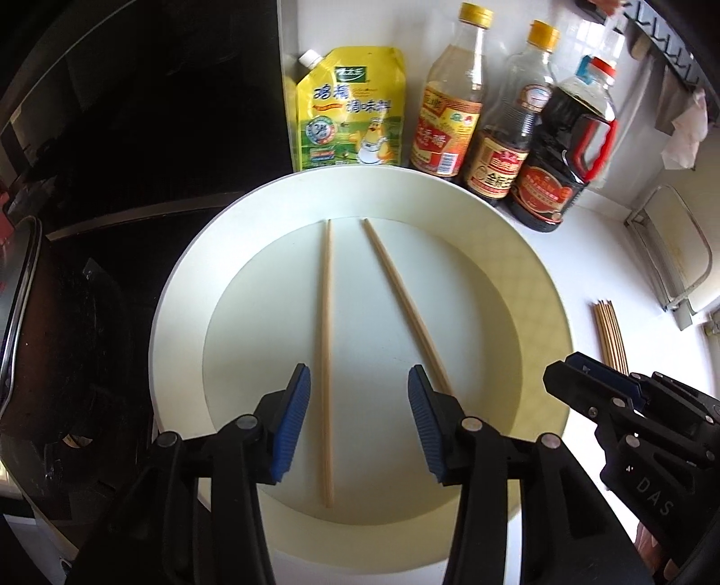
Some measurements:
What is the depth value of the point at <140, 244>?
It's roughly 10.6 in from the lens.
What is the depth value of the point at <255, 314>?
It's roughly 8.3 in from the lens.
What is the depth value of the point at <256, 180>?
It's roughly 11.3 in from the lens.
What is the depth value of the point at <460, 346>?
It's roughly 8.2 in from the lens.
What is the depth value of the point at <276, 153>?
It's roughly 10.2 in from the lens.
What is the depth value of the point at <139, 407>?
It's roughly 7.0 in from the lens.
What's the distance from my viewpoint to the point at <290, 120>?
Estimated at 9.2 in.
